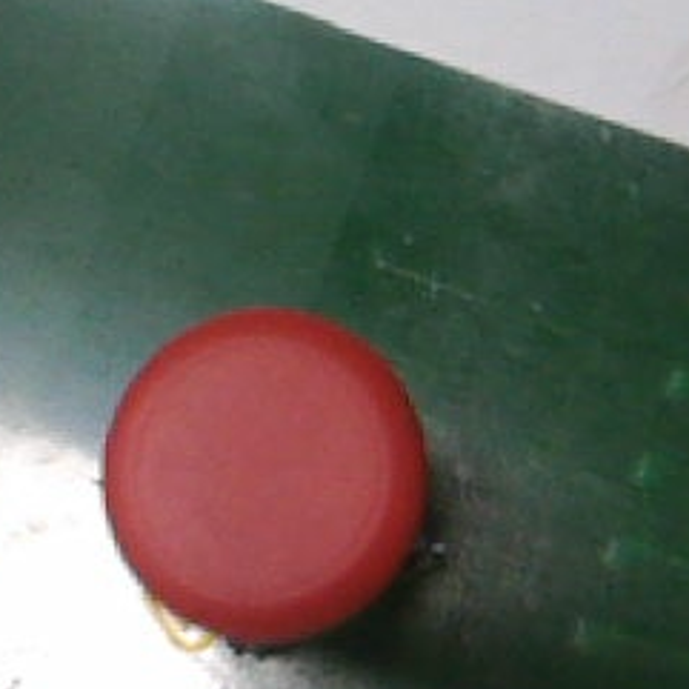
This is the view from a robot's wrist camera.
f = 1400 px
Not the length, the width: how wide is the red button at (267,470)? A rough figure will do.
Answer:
Maybe 0.04 m.
